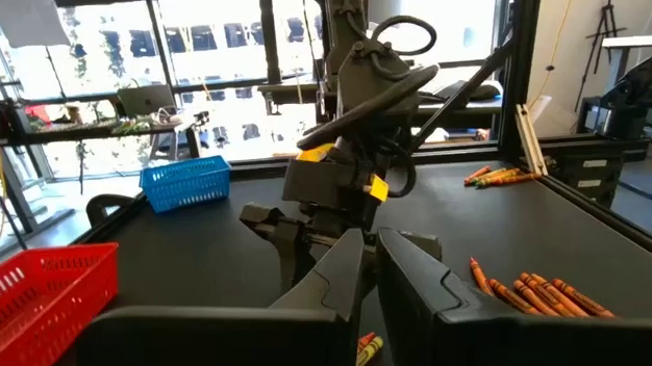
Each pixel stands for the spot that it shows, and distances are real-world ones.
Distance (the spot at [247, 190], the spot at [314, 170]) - 431 millimetres
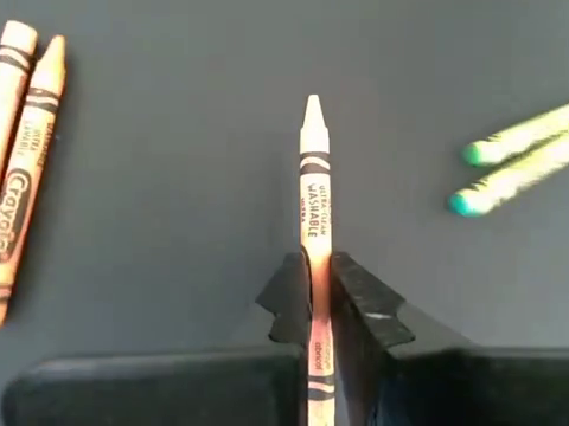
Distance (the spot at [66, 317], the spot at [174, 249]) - 39 millimetres
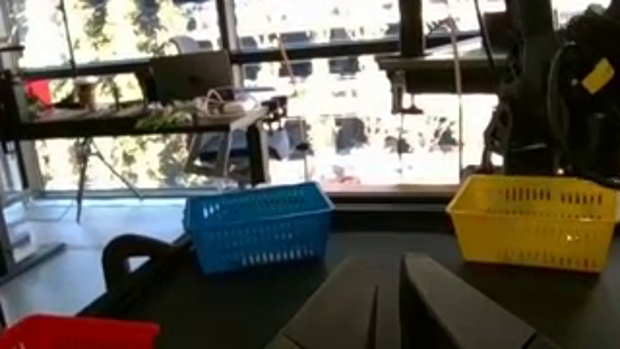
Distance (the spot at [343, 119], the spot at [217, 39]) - 815 millimetres
